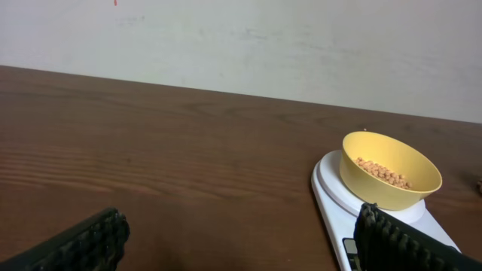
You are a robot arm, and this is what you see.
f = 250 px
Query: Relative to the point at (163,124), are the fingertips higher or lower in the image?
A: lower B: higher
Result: A
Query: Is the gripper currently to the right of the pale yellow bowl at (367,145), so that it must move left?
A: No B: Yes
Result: A
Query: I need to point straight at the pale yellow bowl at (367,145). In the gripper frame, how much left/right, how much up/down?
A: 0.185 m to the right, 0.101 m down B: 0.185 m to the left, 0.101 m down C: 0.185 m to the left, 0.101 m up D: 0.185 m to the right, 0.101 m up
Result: A
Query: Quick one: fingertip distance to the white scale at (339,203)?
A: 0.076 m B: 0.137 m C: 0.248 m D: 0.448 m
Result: C
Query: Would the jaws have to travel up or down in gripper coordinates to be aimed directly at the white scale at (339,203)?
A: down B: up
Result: A
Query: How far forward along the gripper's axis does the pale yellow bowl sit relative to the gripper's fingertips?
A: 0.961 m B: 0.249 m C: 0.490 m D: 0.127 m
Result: B
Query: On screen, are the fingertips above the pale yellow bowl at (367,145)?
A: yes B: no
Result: B
